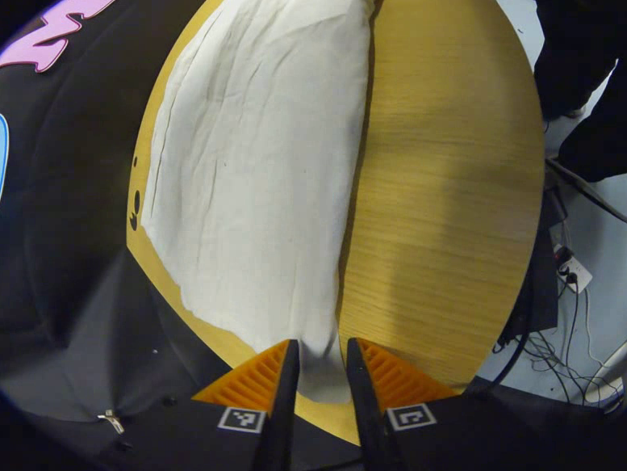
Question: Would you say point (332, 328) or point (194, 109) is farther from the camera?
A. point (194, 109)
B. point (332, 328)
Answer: A

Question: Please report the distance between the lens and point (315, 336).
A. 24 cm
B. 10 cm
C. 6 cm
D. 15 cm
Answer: D

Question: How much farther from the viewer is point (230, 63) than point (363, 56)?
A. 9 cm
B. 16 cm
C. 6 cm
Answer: A

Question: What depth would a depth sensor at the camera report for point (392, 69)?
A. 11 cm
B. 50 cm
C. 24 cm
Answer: A

